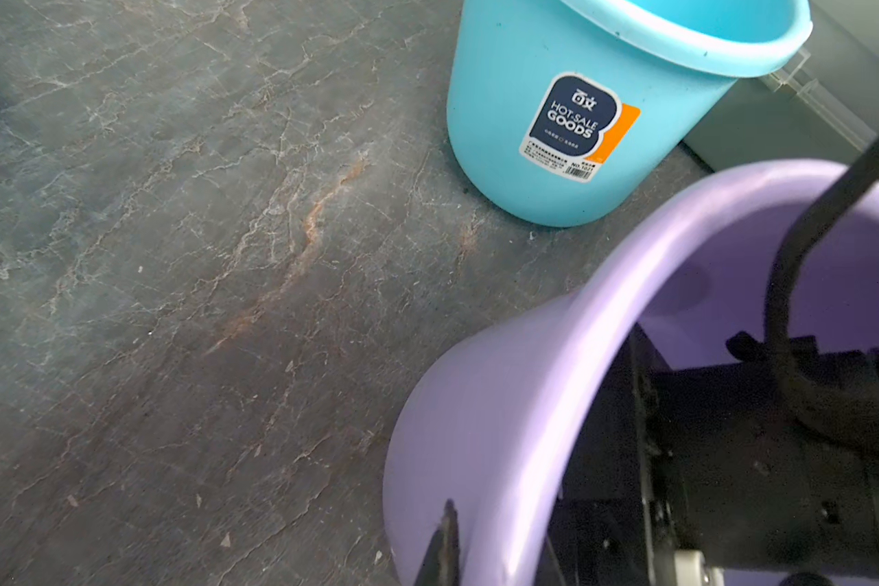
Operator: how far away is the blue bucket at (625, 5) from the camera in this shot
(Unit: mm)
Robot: Maybe 205 millimetres.
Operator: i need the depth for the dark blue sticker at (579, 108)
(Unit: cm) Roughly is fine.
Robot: It's roughly 26 centimetres from the lens.
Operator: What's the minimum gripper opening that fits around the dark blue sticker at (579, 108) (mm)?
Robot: My estimate is 38 millimetres.
